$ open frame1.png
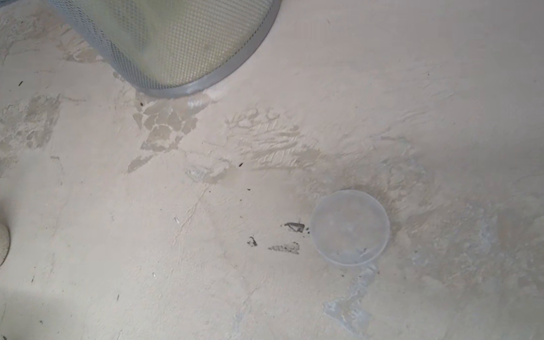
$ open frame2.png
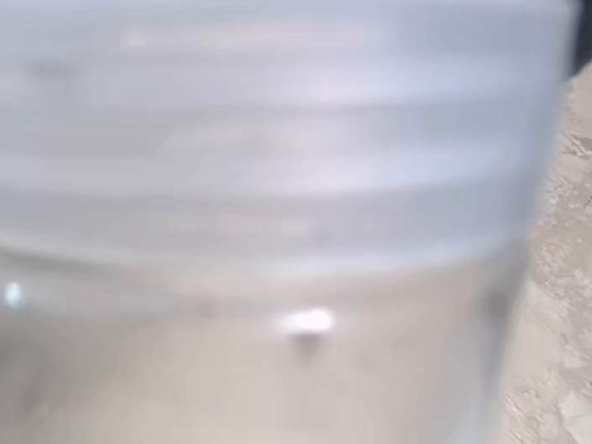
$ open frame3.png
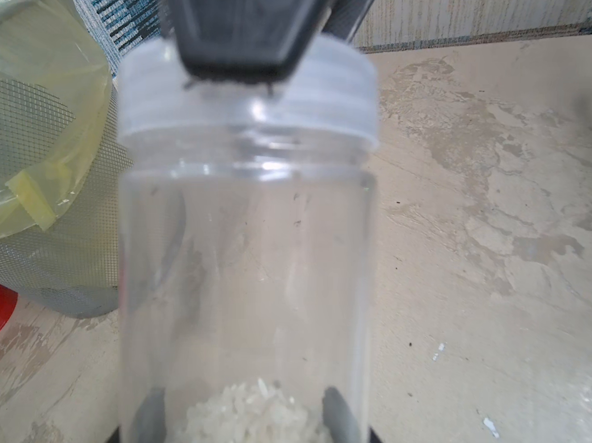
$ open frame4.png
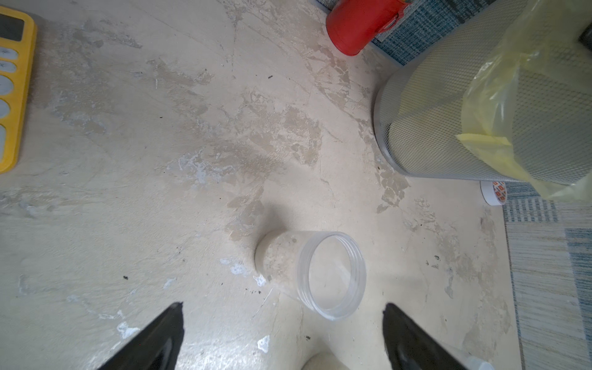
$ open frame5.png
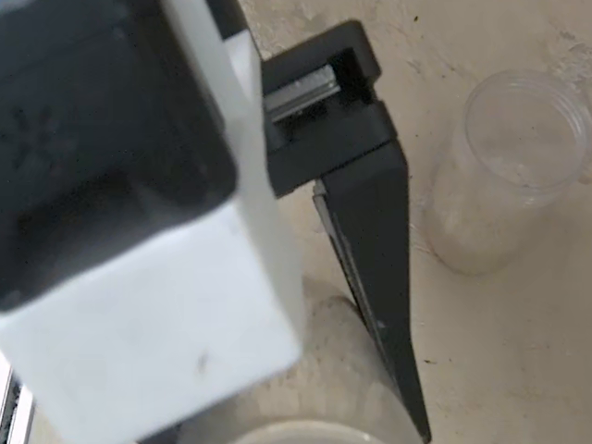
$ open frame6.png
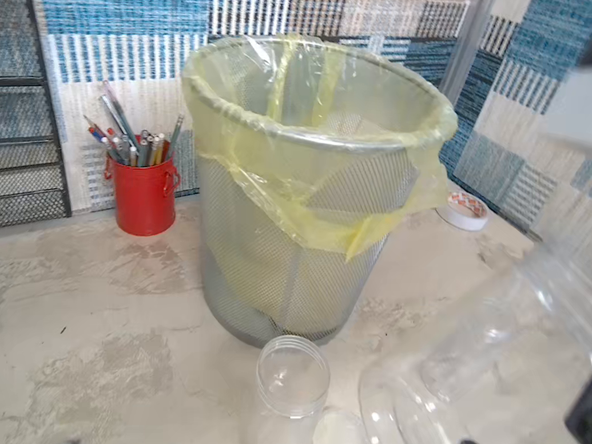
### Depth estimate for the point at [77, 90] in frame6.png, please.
about 19.8 inches

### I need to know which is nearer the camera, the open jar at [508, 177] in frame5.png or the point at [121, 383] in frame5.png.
the point at [121, 383] in frame5.png

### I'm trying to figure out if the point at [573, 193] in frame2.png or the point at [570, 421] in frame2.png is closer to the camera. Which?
the point at [570, 421] in frame2.png

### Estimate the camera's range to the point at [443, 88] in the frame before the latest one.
about 17.9 inches

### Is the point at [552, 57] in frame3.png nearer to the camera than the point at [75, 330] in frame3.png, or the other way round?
the point at [75, 330] in frame3.png

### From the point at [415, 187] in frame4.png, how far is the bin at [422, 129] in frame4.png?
about 5.8 inches

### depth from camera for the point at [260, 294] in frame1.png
about 10.6 inches

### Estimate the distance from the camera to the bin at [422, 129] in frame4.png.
about 12.9 inches

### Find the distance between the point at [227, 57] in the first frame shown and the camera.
about 13.7 inches

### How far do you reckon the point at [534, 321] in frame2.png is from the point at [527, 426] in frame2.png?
about 2.5 inches

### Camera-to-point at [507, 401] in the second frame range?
about 13.7 inches

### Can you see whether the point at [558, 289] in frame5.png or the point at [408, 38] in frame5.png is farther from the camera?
the point at [408, 38] in frame5.png

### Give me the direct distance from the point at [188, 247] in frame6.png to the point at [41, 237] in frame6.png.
about 8.0 inches

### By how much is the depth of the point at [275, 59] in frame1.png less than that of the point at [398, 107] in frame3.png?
3.4 inches

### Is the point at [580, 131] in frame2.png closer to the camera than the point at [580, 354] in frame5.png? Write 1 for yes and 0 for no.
0

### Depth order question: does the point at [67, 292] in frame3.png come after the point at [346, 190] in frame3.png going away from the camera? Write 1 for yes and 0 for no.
1

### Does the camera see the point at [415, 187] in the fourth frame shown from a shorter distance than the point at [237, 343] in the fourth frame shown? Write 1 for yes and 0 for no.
0

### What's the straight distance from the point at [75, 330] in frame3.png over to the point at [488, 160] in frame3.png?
about 20.1 inches

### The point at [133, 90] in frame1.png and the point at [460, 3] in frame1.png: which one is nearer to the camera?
the point at [460, 3] in frame1.png

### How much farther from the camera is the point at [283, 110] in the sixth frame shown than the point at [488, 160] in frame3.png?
5.1 inches

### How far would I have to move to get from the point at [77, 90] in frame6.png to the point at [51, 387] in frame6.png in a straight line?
about 13.8 inches

